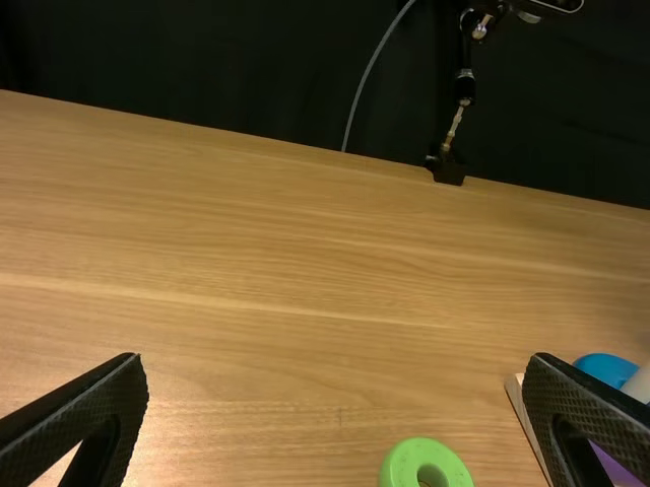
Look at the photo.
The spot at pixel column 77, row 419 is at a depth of 6.3 cm.
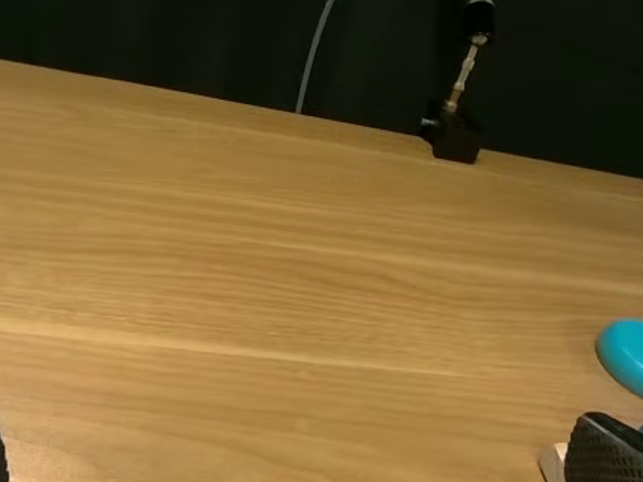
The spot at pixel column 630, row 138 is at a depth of 78.5 cm.
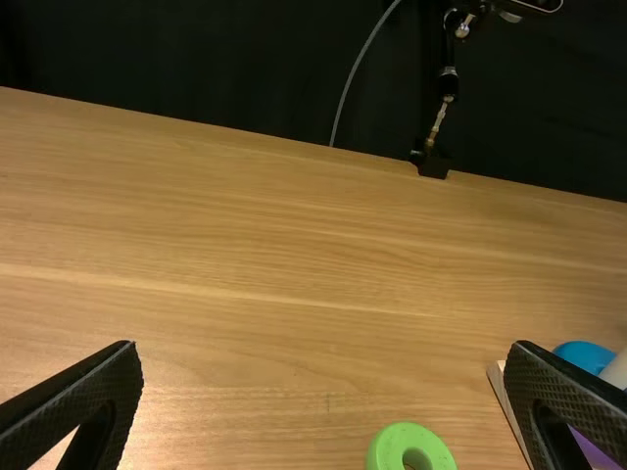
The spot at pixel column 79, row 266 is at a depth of 29.6 cm.
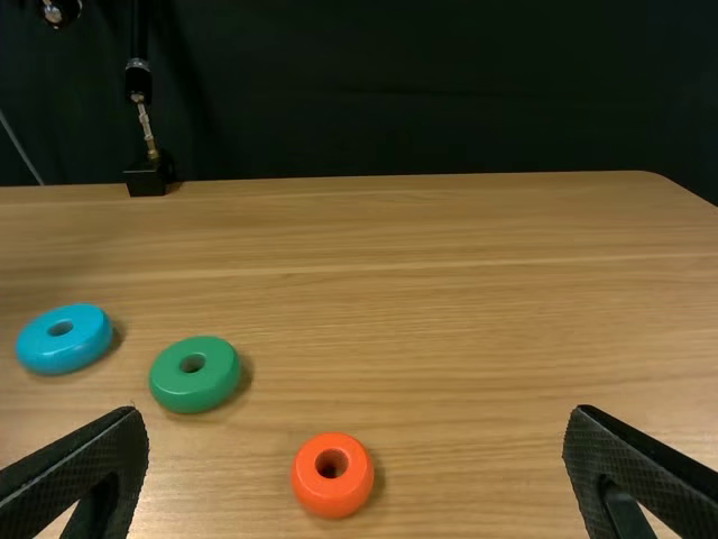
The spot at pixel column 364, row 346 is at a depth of 32.7 cm.
